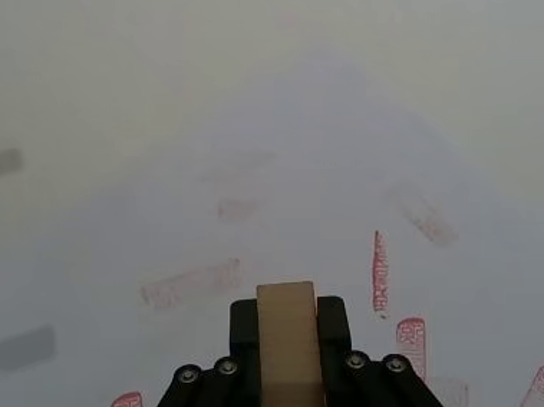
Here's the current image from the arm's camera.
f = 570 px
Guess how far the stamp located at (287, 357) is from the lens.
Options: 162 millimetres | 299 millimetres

162 millimetres

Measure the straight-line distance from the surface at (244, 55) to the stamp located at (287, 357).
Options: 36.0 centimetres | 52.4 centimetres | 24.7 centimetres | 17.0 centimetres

17.0 centimetres

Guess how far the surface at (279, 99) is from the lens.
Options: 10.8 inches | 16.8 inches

10.8 inches

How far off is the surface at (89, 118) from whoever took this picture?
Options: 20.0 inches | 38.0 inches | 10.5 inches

10.5 inches

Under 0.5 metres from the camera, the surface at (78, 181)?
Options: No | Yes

Yes

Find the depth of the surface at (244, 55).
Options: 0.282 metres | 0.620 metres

0.282 metres

